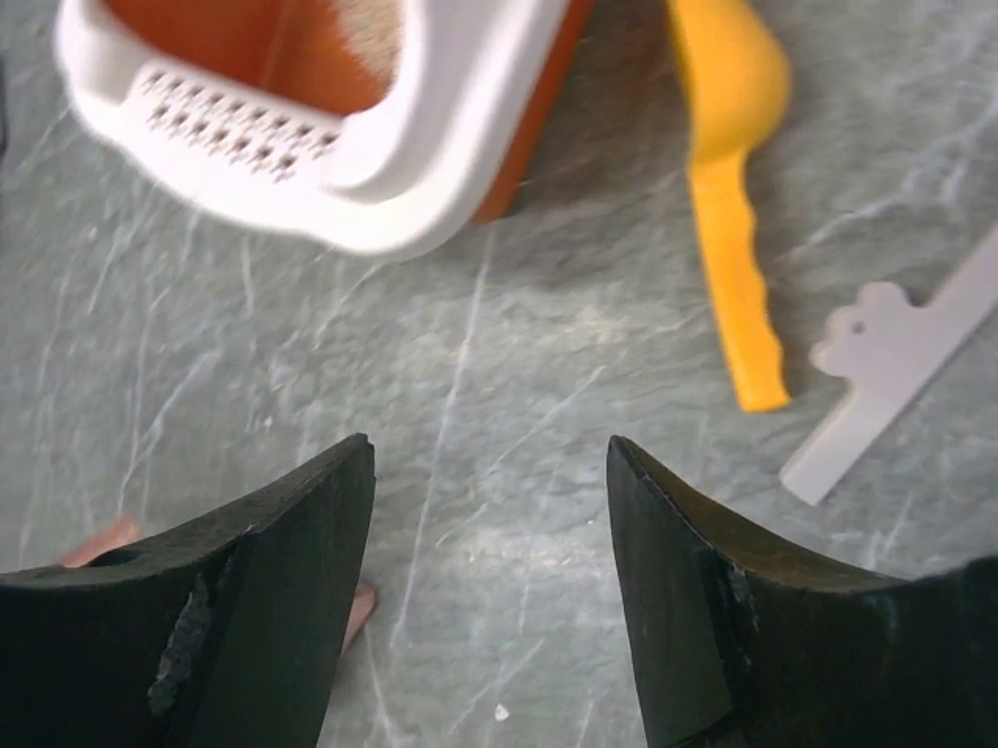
(1) Would taping a card over the right half of the image leave the white clip mostly uncovered?
Solution: no
(2) Which way should the white clip slide to reach the nearer side edge of the photo, right or left?
Solution: right
